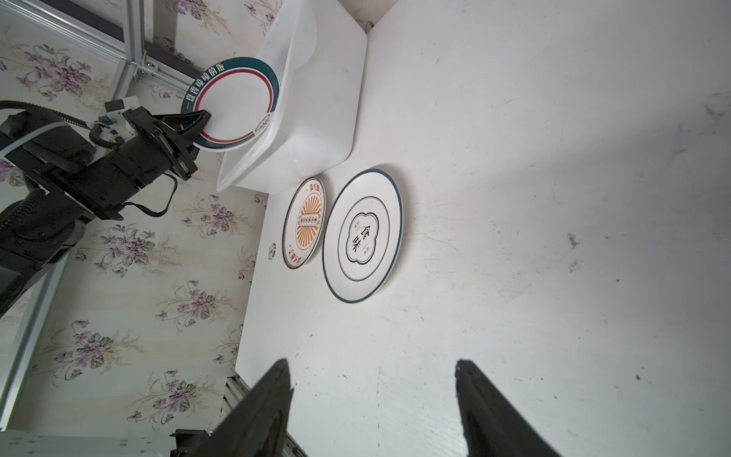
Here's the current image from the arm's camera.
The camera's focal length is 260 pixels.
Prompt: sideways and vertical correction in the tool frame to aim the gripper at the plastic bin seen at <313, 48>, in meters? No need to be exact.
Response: left: 0.08 and up: 0.14

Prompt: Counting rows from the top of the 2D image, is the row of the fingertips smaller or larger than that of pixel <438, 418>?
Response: smaller

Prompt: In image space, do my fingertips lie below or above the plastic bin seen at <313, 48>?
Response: below

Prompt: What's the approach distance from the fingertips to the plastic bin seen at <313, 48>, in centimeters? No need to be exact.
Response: 40

